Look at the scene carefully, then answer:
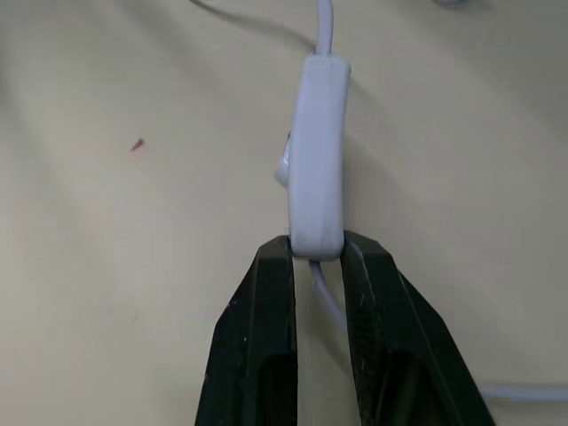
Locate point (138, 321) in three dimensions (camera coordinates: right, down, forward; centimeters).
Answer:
(-4.8, 3.7, 11.9)

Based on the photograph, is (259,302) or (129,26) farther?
(129,26)

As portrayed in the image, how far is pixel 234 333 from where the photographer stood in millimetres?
66

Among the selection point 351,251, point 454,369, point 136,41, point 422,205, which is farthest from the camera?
point 136,41

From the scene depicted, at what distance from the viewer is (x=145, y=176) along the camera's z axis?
5.71 inches

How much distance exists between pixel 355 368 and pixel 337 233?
3.1 cm

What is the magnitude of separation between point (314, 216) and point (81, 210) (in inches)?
4.01

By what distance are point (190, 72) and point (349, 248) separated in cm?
12.6

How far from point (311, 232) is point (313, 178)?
0.01m

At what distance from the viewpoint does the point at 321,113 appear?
0.09 meters

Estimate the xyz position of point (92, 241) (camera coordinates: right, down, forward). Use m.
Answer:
(-0.072, 0.011, 0.134)

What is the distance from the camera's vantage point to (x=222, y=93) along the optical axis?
160 millimetres

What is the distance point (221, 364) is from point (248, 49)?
15.3 centimetres

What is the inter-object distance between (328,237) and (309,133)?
2.8cm

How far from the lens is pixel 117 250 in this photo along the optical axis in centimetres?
13.2

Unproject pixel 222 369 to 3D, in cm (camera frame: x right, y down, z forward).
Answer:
(-1.0, 2.7, 6.0)

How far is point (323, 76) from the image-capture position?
95 millimetres

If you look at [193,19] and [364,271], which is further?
[193,19]

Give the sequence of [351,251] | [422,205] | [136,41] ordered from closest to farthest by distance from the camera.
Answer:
[351,251] < [422,205] < [136,41]

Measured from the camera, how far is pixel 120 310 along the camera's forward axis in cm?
12.1

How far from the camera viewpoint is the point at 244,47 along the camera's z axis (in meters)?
0.17

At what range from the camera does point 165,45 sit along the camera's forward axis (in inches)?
6.87

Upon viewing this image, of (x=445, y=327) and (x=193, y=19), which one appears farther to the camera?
(x=193, y=19)
